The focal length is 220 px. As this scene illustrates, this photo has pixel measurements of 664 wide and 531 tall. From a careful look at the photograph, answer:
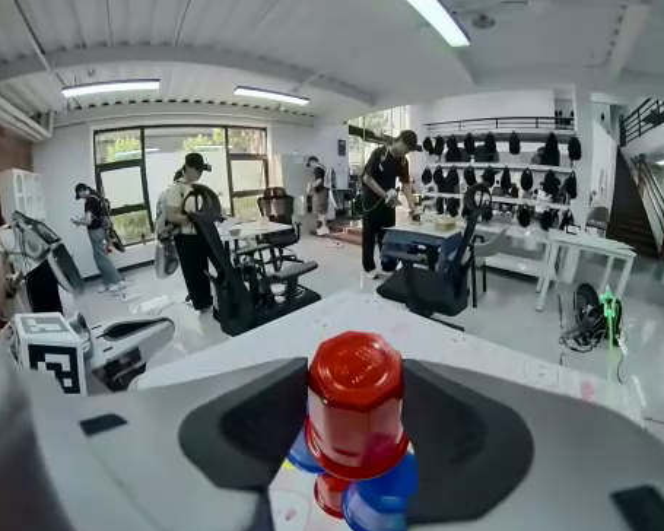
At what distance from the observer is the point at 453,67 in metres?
2.113

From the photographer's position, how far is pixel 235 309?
3.690 ft

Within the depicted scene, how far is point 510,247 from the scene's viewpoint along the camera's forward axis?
2820 mm

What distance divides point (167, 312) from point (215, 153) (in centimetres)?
338.1

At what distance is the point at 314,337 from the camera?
500 mm

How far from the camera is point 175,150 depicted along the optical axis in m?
3.505

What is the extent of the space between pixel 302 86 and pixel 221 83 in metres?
1.342

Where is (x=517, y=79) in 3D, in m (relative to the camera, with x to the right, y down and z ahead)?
(2.454, -2.509, 1.779)

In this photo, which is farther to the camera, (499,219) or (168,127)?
(168,127)

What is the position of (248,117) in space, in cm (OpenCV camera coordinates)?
(-182.1, -308.8, 399.7)

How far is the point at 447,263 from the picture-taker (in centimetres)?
193.3

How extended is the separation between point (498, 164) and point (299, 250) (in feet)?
10.969

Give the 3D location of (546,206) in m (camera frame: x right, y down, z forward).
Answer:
(2.390, -0.639, 1.765)

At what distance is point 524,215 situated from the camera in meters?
1.970

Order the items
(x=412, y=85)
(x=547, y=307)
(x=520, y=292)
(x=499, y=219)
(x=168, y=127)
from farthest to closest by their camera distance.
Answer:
(x=168, y=127) → (x=412, y=85) → (x=499, y=219) → (x=520, y=292) → (x=547, y=307)

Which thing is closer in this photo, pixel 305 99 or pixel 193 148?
pixel 305 99

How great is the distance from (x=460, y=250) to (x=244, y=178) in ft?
15.325

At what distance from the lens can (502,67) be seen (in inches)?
70.68

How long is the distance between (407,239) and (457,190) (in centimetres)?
130.8

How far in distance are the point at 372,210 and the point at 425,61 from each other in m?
2.238

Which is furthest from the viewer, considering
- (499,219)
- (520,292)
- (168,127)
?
(168,127)

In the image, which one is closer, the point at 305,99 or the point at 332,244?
the point at 305,99

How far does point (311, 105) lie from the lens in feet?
13.140
